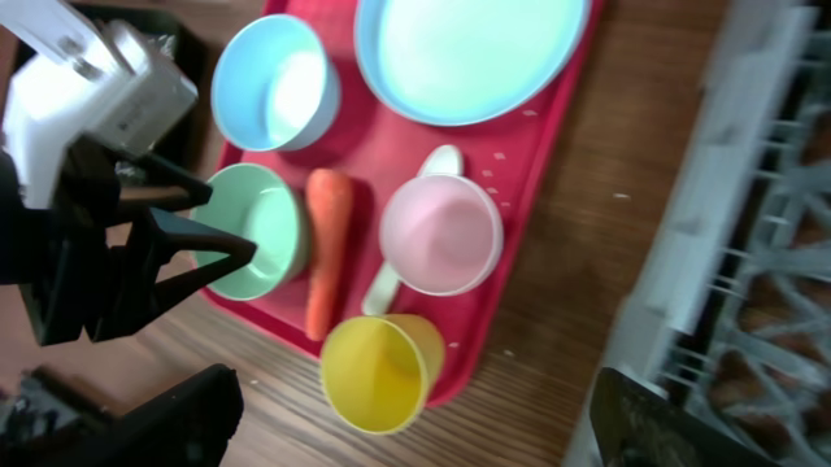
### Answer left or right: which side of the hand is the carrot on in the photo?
Left

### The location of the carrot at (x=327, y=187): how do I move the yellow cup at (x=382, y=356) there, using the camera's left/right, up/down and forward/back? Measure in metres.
Left: 0.044 meters, up: 0.136 meters and forward: 0.004 meters

